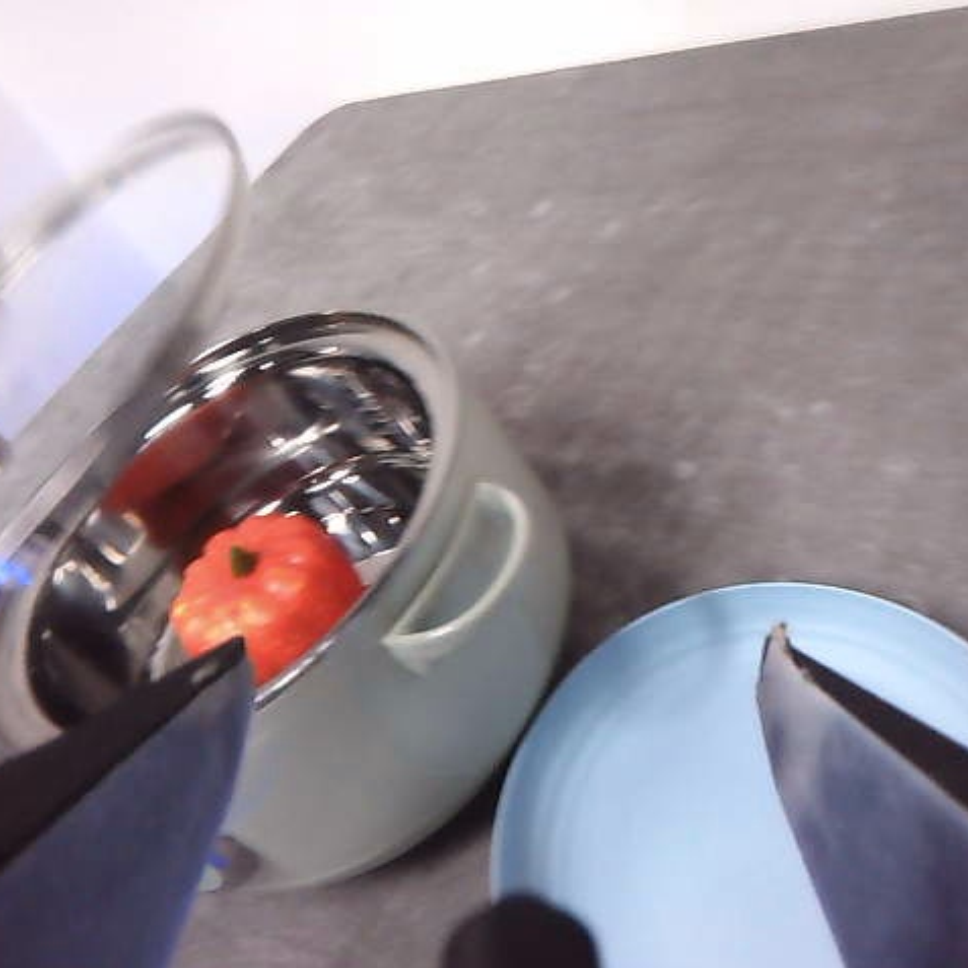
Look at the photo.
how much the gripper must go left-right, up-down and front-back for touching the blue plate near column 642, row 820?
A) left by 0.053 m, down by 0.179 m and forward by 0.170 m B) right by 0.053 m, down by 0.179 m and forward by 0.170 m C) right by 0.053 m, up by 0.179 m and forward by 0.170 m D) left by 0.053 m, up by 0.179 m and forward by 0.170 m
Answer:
B
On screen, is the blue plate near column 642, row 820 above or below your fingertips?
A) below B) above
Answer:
A
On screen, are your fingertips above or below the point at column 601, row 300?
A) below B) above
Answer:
A
